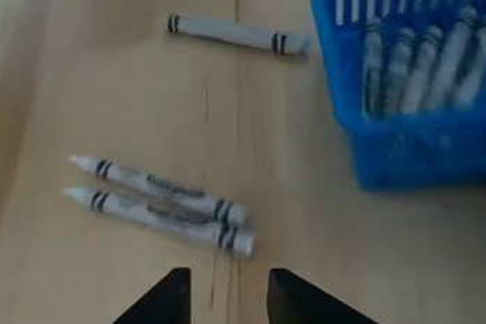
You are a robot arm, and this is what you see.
[INFO] end effector advance needed to reach the blue tray @ (x=471, y=123) (cm): 3
[INFO] lateral correction for the blue tray @ (x=471, y=123): right
[INFO] EE vertical move in image to aim at the blue tray @ (x=471, y=123): up
